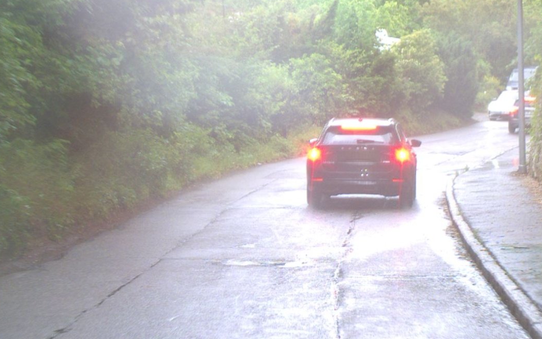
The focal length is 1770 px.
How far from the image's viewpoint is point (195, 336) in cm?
1237

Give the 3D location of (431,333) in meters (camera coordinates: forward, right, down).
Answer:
(12.60, 1.14, 1.16)

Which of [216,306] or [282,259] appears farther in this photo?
[282,259]

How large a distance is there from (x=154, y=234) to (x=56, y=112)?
7.23 ft

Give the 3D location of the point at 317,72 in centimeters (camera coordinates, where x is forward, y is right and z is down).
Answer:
(5683, 147, -310)

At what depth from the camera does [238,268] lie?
59.0ft

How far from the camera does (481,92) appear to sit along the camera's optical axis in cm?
7763

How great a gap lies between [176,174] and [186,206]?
99.1 inches

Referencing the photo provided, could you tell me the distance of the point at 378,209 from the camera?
1117 inches

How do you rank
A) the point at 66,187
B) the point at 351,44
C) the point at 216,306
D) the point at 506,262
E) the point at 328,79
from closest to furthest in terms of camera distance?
1. the point at 216,306
2. the point at 506,262
3. the point at 66,187
4. the point at 328,79
5. the point at 351,44

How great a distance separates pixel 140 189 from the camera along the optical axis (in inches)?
1077

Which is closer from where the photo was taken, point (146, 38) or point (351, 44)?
point (146, 38)

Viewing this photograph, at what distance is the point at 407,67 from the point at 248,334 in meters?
50.7

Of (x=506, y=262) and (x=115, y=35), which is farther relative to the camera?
(x=115, y=35)

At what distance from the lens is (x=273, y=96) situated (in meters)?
49.7

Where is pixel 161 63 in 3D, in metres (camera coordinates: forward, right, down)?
(28.02, -1.72, -1.66)

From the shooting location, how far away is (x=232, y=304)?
14.5 meters

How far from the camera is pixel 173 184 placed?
32.1 metres

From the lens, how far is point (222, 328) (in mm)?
12777

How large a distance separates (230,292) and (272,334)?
2689mm

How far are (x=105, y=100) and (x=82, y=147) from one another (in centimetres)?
79

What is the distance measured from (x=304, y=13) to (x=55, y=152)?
139ft

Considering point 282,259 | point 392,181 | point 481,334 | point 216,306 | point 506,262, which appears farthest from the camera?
point 392,181
